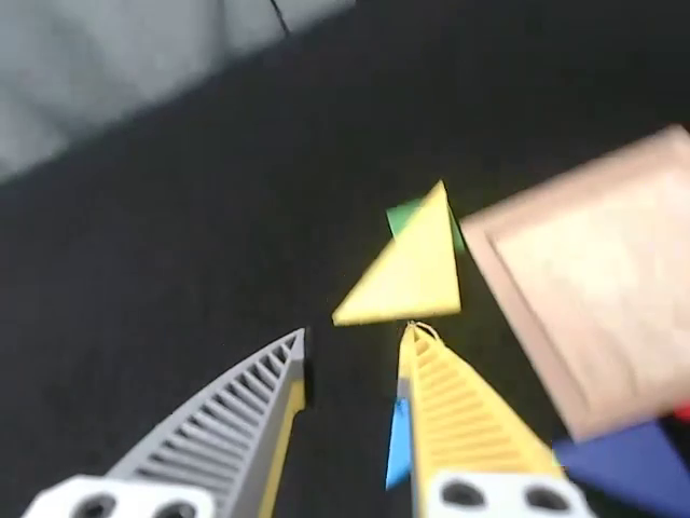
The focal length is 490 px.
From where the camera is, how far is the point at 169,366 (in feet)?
0.965

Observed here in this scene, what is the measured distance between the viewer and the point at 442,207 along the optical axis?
274 mm

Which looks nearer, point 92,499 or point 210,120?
point 92,499

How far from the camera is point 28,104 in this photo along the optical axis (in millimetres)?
496

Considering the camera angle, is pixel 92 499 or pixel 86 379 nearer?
pixel 92 499

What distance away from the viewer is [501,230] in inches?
10.11

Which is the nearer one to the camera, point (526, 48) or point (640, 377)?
point (640, 377)

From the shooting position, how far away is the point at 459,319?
245mm

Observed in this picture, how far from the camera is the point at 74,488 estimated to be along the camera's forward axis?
0.234 feet

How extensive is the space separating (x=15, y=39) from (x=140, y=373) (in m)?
0.349

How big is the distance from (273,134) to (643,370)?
0.263 meters

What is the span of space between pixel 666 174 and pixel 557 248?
65mm

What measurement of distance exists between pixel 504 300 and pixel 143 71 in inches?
16.64

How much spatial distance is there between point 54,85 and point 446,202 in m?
0.421

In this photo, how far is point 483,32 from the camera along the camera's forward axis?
32.7 cm

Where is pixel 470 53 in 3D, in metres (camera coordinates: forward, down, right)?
(0.322, -0.131, 0.090)

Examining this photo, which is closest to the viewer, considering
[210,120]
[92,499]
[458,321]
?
[92,499]

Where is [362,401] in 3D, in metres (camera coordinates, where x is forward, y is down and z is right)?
(0.244, 0.074, 0.015)

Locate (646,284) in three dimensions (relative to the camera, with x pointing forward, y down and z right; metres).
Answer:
(0.224, 0.014, 0.142)

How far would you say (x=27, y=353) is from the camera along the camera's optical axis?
34.0 centimetres

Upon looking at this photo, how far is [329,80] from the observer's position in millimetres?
356

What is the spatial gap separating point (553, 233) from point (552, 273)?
2.2cm

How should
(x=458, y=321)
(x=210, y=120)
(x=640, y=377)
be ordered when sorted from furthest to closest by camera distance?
(x=210, y=120) → (x=458, y=321) → (x=640, y=377)
